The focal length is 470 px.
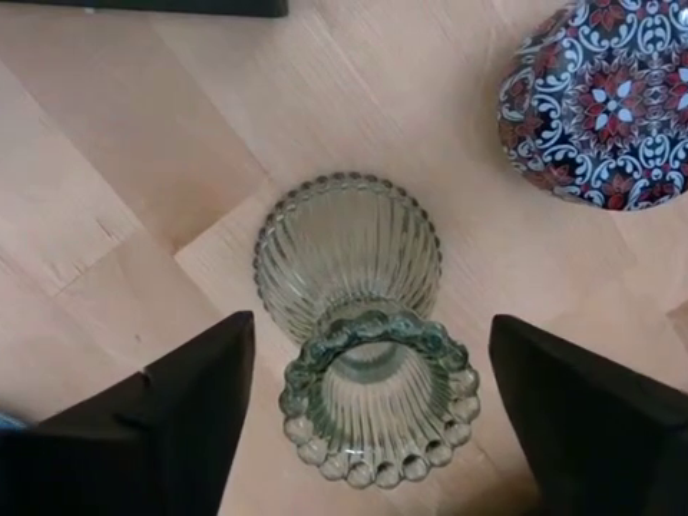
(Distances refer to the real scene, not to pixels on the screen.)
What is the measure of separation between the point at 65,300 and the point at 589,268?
0.20 meters

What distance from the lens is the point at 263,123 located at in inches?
6.26

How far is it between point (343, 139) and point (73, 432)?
0.13 metres

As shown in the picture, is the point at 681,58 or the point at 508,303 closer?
the point at 681,58

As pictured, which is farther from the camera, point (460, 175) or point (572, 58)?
point (460, 175)

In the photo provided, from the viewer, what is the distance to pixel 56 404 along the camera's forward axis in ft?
0.61

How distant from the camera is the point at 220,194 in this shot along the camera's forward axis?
0.17 m

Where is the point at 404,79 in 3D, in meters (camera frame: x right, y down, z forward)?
(0.021, -0.061, 0.158)

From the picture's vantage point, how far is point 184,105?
0.16 metres

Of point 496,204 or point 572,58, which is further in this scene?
point 496,204

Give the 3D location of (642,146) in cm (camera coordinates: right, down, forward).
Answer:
(8.2, -3.0, 12.8)

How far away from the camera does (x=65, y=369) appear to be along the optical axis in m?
0.18

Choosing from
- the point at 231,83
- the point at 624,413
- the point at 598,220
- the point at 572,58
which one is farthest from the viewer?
the point at 598,220

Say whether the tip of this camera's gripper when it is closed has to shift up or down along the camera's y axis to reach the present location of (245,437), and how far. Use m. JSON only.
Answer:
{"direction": "down", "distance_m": 0.058}

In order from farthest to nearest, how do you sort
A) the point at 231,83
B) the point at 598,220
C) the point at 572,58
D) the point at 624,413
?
the point at 598,220, the point at 231,83, the point at 572,58, the point at 624,413

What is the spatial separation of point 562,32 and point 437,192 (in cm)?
6.5

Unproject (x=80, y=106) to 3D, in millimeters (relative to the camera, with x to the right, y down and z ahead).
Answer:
(-89, -51, 154)

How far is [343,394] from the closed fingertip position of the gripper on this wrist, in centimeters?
1.6

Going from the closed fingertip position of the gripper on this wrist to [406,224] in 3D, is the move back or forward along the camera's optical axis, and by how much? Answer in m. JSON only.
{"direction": "forward", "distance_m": 0.048}

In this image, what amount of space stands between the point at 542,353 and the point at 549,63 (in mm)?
79

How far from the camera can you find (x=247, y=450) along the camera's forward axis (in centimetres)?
19.8

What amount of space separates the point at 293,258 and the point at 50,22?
109 mm

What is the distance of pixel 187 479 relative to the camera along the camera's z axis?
68 millimetres

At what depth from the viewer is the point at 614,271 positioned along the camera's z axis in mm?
183

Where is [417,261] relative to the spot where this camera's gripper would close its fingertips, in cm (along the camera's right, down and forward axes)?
(1.6, -1.7, 4.4)

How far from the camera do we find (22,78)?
0.15 metres

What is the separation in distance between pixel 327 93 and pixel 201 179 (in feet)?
0.17
